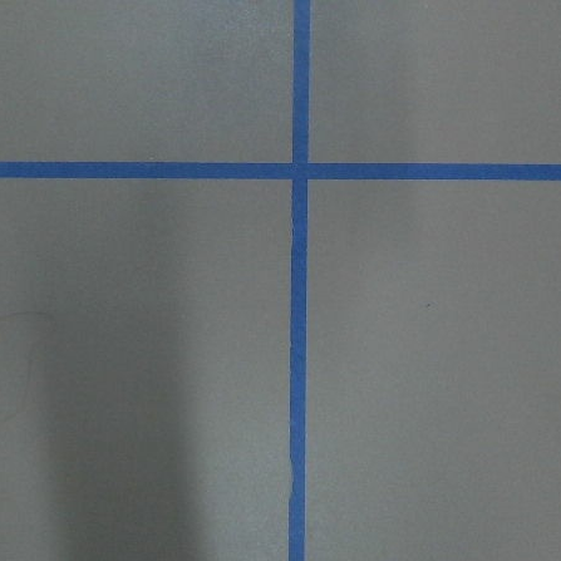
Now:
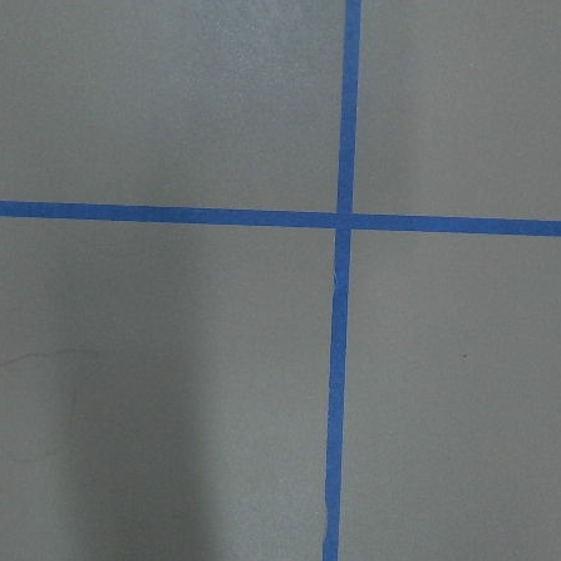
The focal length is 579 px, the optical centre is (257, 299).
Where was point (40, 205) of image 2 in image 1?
out of view
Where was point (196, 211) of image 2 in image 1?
[148, 165]
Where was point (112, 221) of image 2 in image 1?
[62, 178]
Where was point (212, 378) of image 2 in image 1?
[171, 336]
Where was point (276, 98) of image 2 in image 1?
[227, 46]
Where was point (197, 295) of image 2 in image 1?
[153, 252]
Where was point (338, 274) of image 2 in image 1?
[296, 225]
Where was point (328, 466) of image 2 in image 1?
[292, 422]
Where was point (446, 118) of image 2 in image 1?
[401, 62]
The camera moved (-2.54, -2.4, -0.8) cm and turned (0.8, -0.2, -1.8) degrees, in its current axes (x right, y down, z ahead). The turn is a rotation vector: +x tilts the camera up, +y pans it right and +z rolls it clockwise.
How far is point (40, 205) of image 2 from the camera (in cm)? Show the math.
Same point in image 1: out of view, so can't triangulate
Depth by eye ~ 37.3 cm
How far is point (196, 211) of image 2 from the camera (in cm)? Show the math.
Same point in image 1: (148, 165)
Lens distortion: small
Corrected for the turn = (148, 165) rotated by (-0.8, 0.2, 1.8) degrees = (155, 170)
Parallax in x = 155 - 196 = -41 px
Pixels from centre = 155 - 257 = -102 px
Depth = (focal length * move right - pixels from centre * move ahead) / parallax = (579 * (-2.54) - (-102) * (-0.8)) / (-41) = (-1470.66 - 81.6) / (-41) = -1552.26 / (-41) = 37.9 cm
